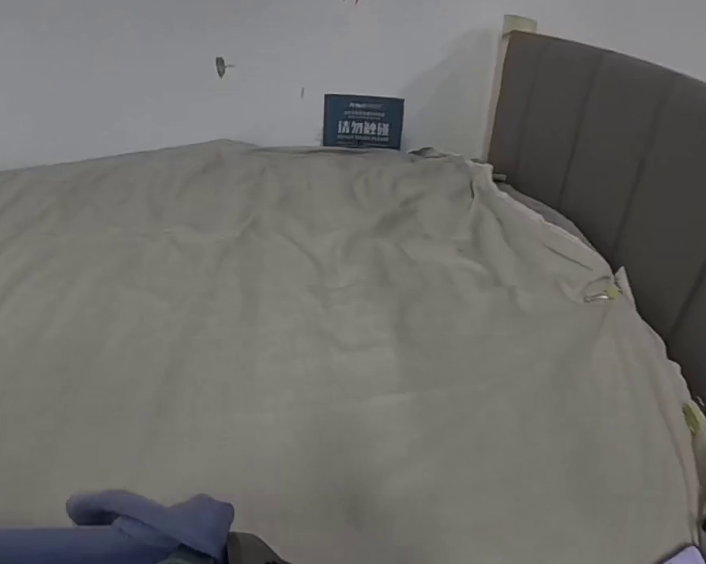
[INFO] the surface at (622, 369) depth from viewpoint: 425 mm
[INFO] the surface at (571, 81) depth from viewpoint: 658 mm
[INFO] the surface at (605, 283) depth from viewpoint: 543 mm
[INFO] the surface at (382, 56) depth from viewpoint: 942 mm
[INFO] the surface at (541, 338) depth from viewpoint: 463 mm
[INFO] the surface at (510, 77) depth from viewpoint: 859 mm
